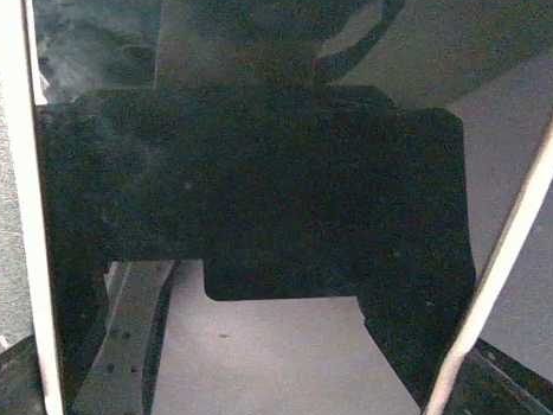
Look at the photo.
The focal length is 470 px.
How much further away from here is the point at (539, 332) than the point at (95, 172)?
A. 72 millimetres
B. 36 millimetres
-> B.
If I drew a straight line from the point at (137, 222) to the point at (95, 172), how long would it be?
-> 10 millimetres
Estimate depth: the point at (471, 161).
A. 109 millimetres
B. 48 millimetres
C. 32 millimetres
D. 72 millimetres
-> D.
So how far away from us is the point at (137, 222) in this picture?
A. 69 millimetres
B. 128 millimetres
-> A.
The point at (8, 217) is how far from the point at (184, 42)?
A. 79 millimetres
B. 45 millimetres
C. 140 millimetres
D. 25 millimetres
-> B.
